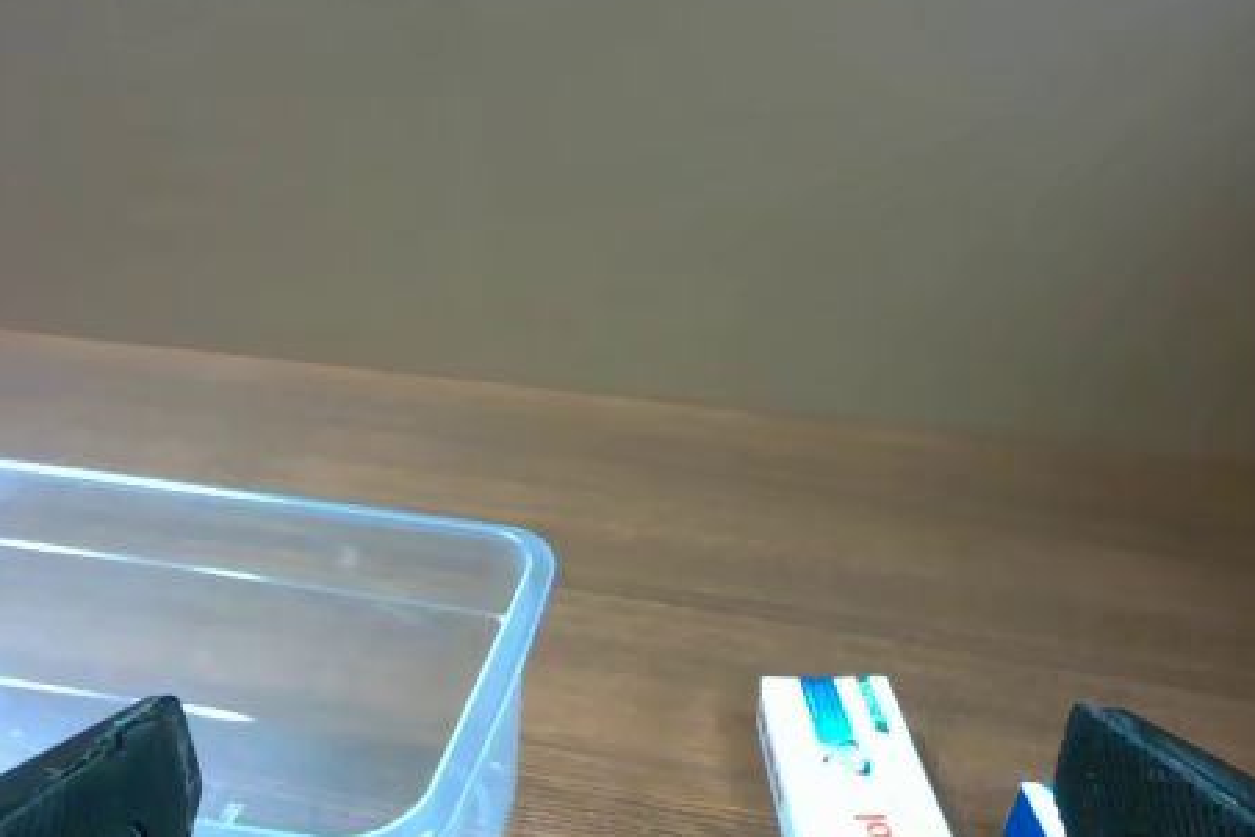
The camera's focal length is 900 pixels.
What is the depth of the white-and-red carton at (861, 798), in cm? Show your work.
Physical size ≈ 5.3 cm
Opposite edges: (779, 817), (928, 784)
Apparent size = √((928 - 779)² + (817 - 784)²) = 153 px
Distance = focal length × physical size / apparent size = 900 × 5.3 / 153 = 31.2 cm
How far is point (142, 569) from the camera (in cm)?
30.8
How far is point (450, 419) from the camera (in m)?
0.596
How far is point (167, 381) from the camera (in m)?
0.621
